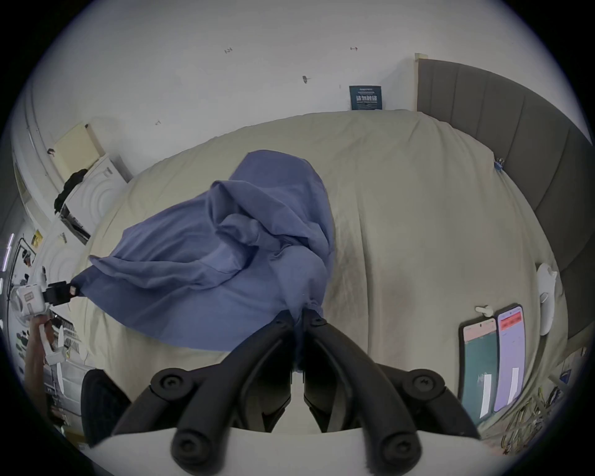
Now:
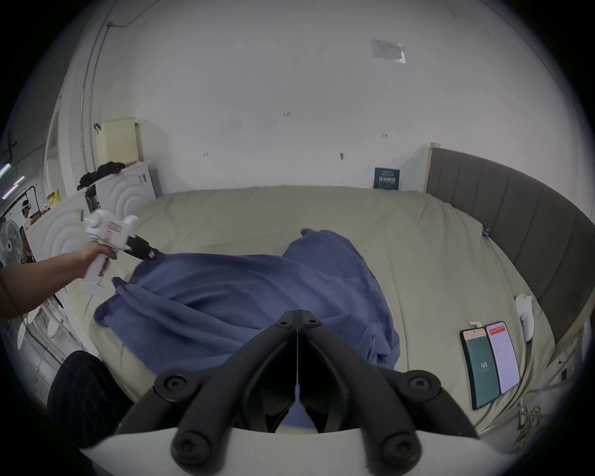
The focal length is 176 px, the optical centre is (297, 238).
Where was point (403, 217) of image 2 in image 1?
[385, 140]
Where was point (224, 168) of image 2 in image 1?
[179, 129]
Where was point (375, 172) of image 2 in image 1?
[350, 91]
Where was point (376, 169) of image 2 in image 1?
[351, 88]
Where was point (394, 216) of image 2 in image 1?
[373, 140]
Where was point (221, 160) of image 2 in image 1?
[174, 122]
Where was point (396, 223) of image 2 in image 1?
[375, 148]
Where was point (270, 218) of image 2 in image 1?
[215, 174]
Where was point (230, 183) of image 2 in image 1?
[190, 142]
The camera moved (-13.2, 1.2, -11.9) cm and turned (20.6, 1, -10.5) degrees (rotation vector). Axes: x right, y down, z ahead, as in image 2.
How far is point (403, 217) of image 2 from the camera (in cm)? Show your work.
In image 1: (385, 140)
Lens distortion: too large to triangulate
Depth ≈ 59.1 cm
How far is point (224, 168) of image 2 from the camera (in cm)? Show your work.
In image 1: (179, 129)
Lens distortion: too large to triangulate
Depth ≈ 116.9 cm
